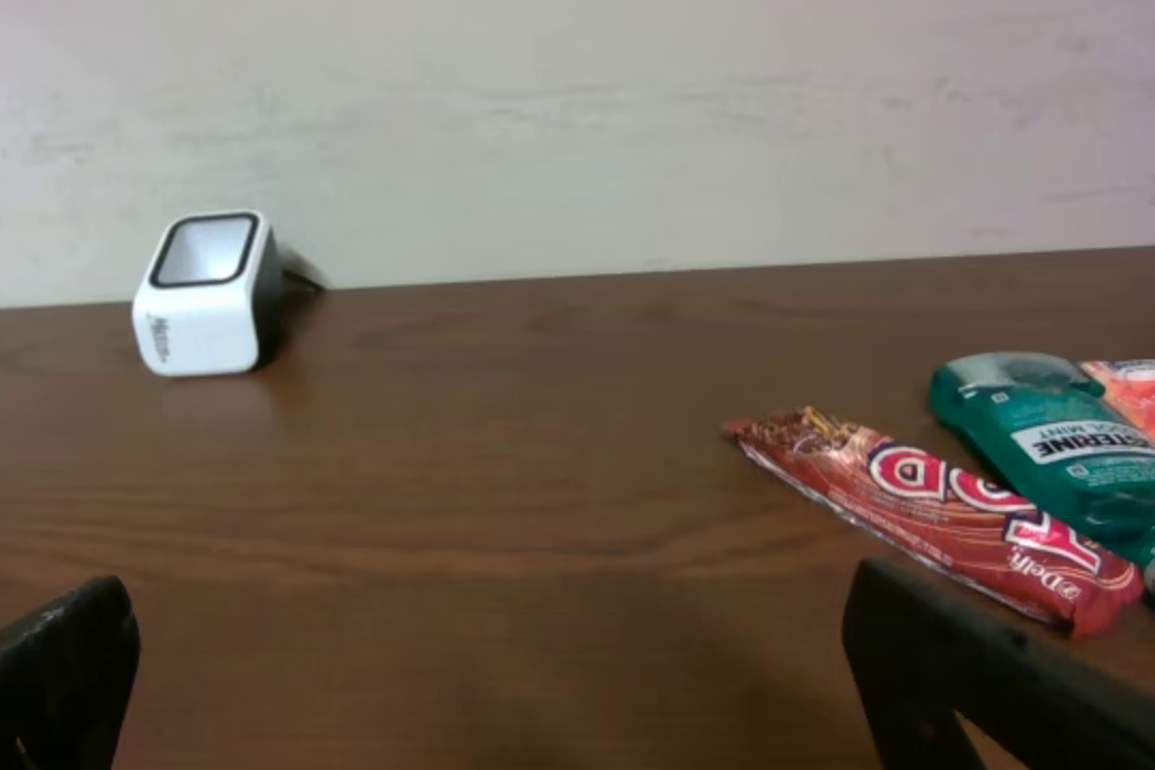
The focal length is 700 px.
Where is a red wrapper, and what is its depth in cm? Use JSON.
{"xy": [972, 531], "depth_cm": 28.4}
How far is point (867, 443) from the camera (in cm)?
31.9
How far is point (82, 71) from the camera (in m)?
0.544
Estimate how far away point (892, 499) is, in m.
0.306
